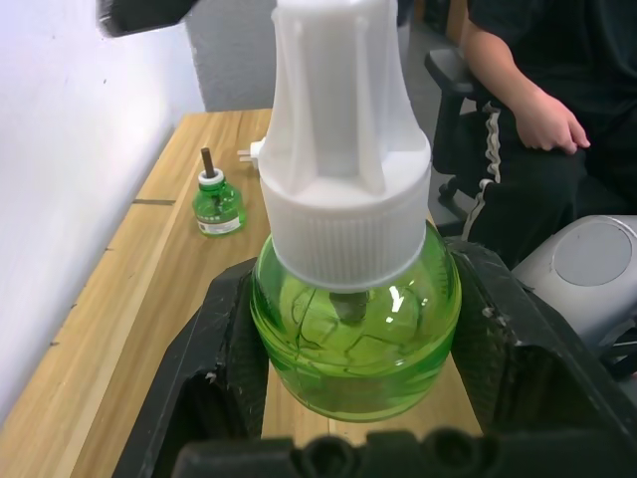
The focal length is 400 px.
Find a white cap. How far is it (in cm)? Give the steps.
Pixel: (345, 154)
Edges: (263, 146), (429, 146)
Size in the image = 429 − 263 = 166 px
Actual size ≈ 2.7 cm
Distance = focal length × actual size ÷ size in the image = 400 × 2.7 ÷ 166 = 6.5 cm
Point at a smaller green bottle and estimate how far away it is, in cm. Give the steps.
Pixel: (217, 204)
Edges: (195, 196), (233, 187)
Size in the image = √((233 − 195)² + (196 − 187)²) = 39 px
Actual size ≈ 3.3 cm
Distance = focal length × actual size ÷ size in the image = 400 × 3.3 ÷ 39 = 33.8 cm
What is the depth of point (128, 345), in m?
0.261
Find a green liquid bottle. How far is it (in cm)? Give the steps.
Pixel: (381, 336)
Edges: (261, 335), (457, 319)
Size in the image = √((457 − 261)² + (335 − 319)²) = 197 px
Actual size ≈ 3.7 cm
Distance = focal length × actual size ÷ size in the image = 400 × 3.7 ÷ 197 = 7.5 cm
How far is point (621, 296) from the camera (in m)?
0.264
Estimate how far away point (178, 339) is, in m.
0.068
